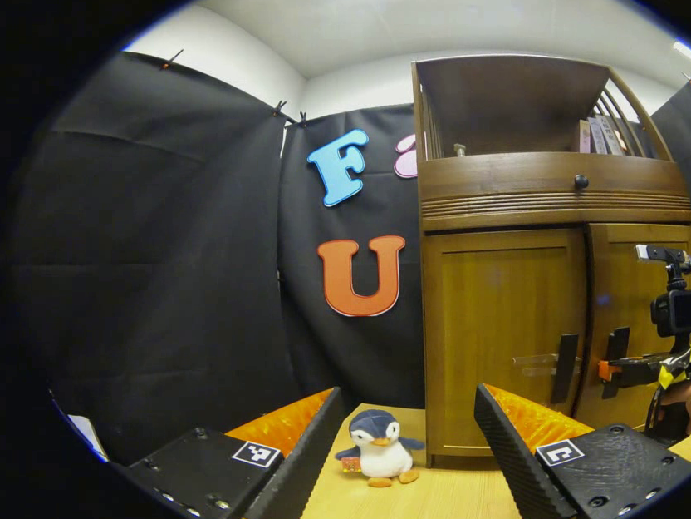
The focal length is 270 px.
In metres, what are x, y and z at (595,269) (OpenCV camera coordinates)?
(0.375, 0.013, 0.272)

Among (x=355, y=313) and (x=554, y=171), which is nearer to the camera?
(x=554, y=171)

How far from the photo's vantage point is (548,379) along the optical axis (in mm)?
300

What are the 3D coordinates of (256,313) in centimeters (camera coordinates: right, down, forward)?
(-29.5, 18.6, 80.9)

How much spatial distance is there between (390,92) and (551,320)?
1431mm

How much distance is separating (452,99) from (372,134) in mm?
387

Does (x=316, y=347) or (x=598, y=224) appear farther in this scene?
(x=316, y=347)

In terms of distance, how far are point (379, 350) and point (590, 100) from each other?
1227 millimetres

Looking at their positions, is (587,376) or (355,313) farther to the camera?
(355,313)

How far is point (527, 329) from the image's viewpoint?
12.94 inches

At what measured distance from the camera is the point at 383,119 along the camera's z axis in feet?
3.20

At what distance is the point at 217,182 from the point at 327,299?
599mm

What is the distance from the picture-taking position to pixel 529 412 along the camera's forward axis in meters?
0.08

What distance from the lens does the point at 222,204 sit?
0.79m

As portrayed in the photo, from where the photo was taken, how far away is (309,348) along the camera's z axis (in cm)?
94.2

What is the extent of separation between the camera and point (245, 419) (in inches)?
25.14

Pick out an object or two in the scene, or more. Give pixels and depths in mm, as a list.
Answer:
- shoe cabinet [551, 195]: 314 mm
- dark round knob [580, 180]: 281 mm

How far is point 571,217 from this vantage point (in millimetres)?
294
